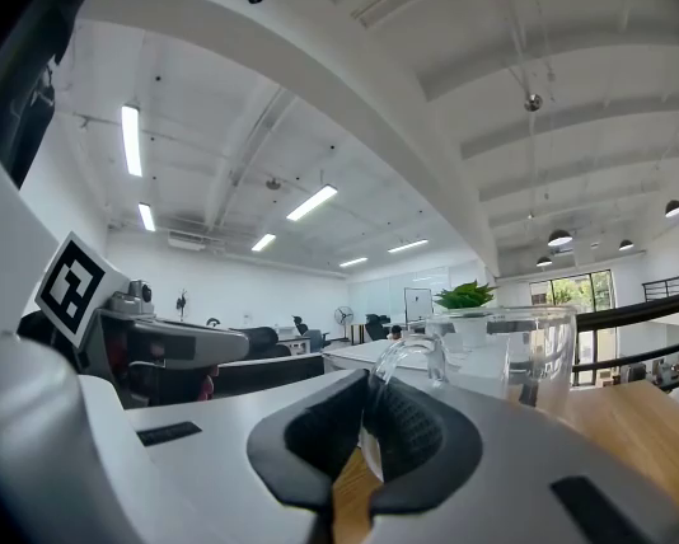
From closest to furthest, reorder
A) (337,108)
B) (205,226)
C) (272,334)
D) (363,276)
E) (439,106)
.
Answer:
1. (337,108)
2. (272,334)
3. (439,106)
4. (205,226)
5. (363,276)

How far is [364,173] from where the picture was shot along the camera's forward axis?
3.593 m

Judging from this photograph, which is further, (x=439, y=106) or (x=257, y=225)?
(x=257, y=225)

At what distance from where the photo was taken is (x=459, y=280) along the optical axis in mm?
5025

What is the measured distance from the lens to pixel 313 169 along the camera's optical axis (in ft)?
11.383

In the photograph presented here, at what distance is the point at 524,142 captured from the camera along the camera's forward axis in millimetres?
2042

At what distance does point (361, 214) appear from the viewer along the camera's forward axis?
5.024 m

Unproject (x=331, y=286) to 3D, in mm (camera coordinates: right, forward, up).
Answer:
(-298, 6825, -517)

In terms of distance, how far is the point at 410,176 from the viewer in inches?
57.29

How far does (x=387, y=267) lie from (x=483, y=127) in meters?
4.923

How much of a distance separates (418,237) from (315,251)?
3.476m

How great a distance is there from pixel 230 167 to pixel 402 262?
5.376 metres

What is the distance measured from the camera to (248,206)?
439.0 centimetres

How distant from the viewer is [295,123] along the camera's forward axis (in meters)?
2.499

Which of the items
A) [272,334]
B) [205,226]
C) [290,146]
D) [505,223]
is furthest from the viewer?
[205,226]

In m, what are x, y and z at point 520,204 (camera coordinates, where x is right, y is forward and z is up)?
(4.280, 3.280, 1.694)

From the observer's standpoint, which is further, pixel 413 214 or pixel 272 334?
pixel 413 214

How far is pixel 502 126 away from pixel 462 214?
6.434ft

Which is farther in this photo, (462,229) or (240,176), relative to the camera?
(240,176)

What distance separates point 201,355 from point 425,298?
5932 mm

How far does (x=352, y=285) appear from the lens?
697.7cm

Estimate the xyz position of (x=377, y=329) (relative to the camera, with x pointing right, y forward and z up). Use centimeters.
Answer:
(60.6, 306.6, -96.3)

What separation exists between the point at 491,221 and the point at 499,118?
2.943 meters
